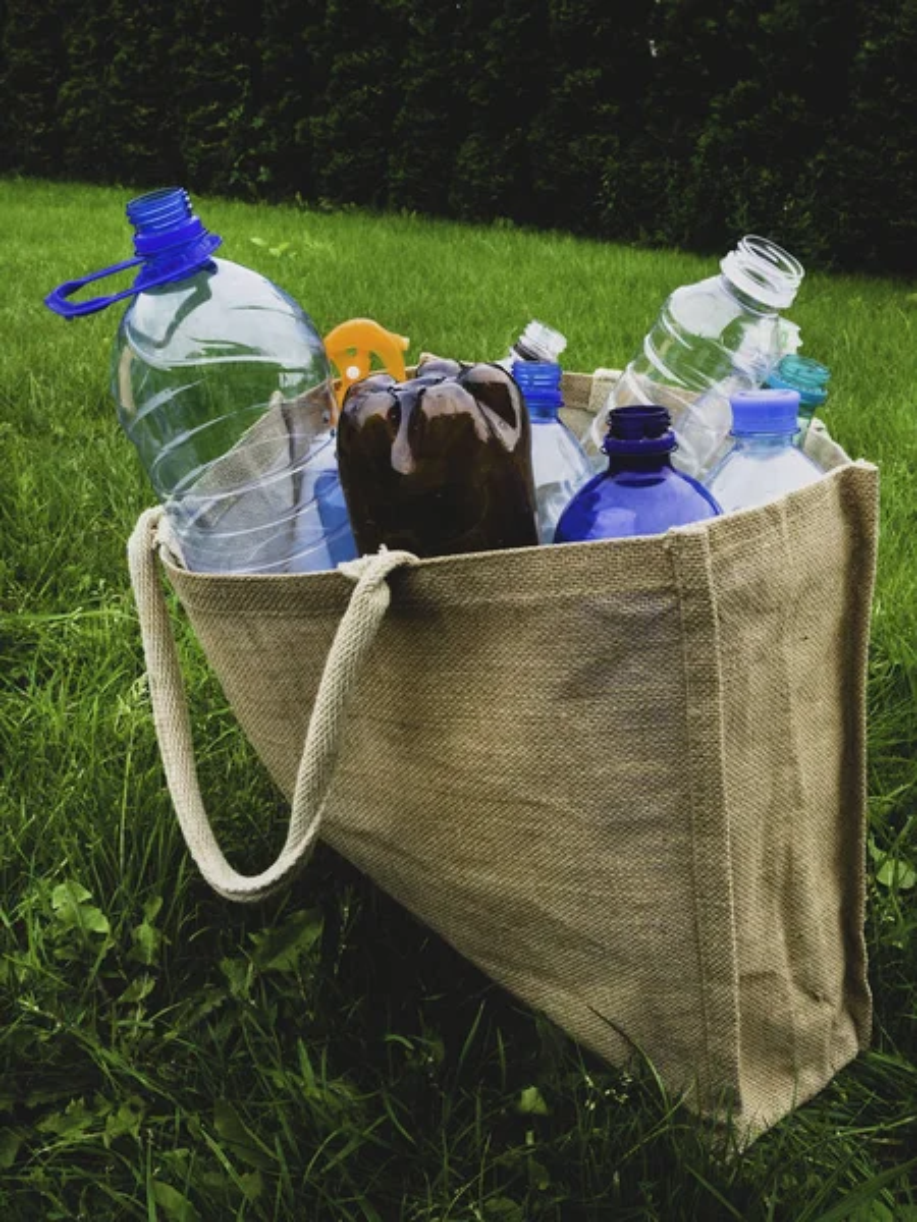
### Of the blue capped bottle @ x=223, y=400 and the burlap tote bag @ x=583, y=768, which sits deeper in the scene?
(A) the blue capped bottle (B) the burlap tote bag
A

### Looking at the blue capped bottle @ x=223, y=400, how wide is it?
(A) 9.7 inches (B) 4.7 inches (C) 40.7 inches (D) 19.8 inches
B

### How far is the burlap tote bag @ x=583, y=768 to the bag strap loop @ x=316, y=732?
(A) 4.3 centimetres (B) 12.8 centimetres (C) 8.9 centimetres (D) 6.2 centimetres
B

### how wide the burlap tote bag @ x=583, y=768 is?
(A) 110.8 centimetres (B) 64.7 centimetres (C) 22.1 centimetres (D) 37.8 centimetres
D

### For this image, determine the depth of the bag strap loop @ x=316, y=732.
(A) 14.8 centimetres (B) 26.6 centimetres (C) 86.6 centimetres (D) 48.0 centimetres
C

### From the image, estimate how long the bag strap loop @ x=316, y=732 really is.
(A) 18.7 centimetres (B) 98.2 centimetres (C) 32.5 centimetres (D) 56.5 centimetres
A

